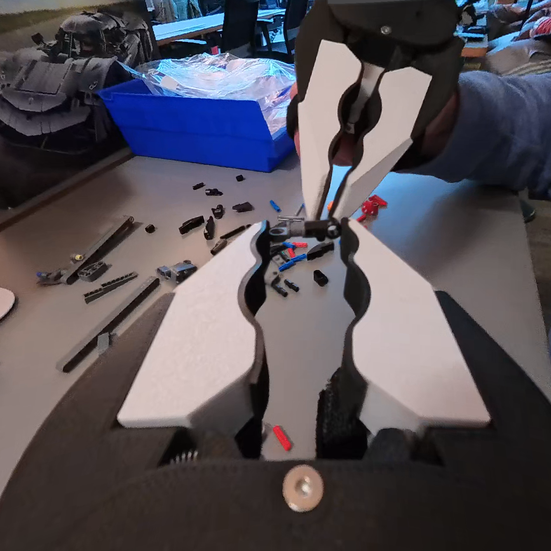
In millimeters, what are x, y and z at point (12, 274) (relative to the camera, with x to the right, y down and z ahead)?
(-265, -4, 367)

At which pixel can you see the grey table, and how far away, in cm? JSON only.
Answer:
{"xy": [444, 248], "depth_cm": 31.4}

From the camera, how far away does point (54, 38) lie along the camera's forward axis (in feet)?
1.544

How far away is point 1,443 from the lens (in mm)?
234

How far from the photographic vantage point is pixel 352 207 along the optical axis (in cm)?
16.0

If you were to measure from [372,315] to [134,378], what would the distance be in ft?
0.184

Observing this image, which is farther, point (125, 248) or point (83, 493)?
point (125, 248)

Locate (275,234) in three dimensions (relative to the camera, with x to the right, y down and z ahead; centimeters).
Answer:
(0.1, -1.8, 14.1)

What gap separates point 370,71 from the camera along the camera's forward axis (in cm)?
18.6

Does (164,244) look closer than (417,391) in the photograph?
No

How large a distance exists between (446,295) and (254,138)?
40.9 centimetres

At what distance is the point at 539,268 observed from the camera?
4.153ft

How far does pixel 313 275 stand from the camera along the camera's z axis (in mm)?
310

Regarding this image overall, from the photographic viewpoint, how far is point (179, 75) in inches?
19.97

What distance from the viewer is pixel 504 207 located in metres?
0.351

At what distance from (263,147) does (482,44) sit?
135.3cm

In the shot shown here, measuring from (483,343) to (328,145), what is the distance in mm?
118

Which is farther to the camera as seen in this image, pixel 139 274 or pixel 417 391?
pixel 139 274

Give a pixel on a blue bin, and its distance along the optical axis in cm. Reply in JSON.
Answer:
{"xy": [201, 132], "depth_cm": 47.7}

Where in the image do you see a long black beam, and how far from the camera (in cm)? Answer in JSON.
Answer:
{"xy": [111, 325], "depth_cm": 29.4}
